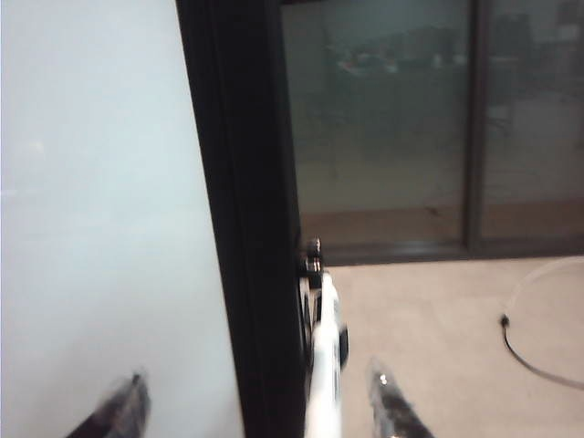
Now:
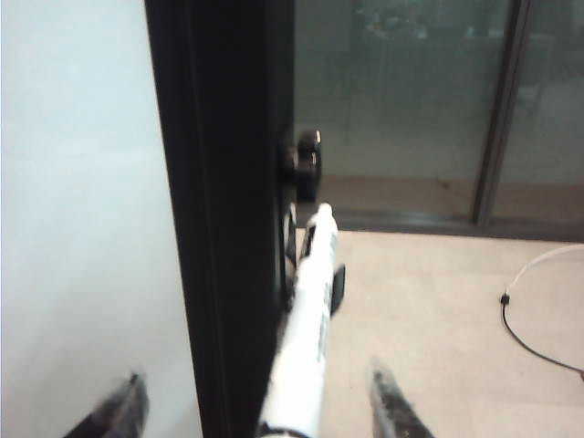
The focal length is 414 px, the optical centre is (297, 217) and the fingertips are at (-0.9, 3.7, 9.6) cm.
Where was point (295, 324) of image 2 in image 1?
[316, 380]
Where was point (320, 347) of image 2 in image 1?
[336, 396]
